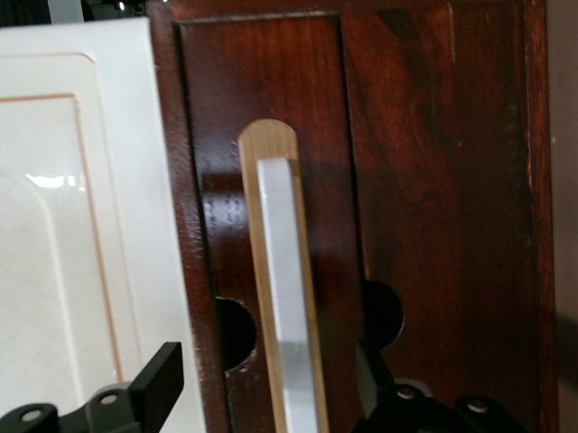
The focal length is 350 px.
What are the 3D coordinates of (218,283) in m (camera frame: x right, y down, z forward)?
(-0.039, 0.033, 0.187)

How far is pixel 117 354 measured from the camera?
7.42 inches

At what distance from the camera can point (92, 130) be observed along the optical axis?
17.4 cm

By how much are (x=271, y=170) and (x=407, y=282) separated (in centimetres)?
10.0

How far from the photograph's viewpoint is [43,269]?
0.181m

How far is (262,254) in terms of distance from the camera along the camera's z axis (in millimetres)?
180

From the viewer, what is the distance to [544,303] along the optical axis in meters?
0.200

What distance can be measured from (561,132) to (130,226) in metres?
0.230

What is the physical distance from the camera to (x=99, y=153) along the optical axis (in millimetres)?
175

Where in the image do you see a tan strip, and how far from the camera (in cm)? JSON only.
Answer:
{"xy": [257, 143], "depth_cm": 17.5}

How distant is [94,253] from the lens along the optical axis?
0.181m

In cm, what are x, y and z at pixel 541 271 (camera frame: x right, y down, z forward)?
(14.2, 2.9, 19.8)

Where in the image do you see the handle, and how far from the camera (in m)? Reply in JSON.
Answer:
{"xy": [281, 235], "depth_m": 0.153}

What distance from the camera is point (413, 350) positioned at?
0.197 meters

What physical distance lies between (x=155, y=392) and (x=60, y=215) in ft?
0.362

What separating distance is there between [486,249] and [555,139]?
0.224 feet

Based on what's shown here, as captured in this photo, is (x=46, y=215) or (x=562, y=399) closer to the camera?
(x=46, y=215)
